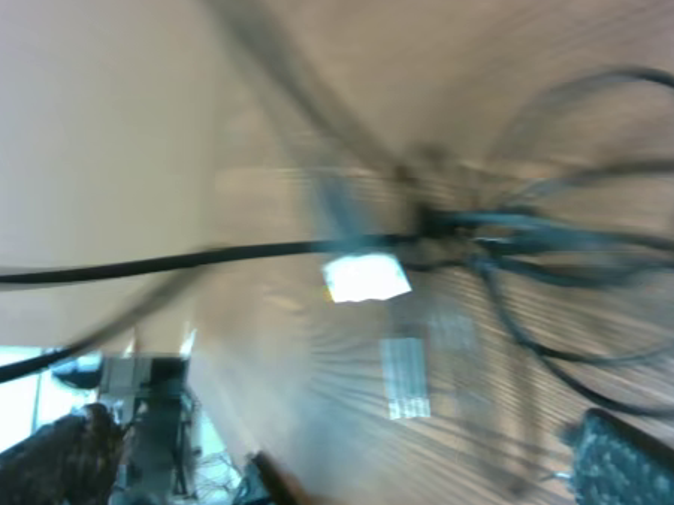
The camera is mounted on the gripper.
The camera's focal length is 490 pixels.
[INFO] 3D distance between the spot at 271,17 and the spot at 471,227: 56 cm.
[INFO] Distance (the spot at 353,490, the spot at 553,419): 22 cm.
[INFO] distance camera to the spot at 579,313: 26 cm.
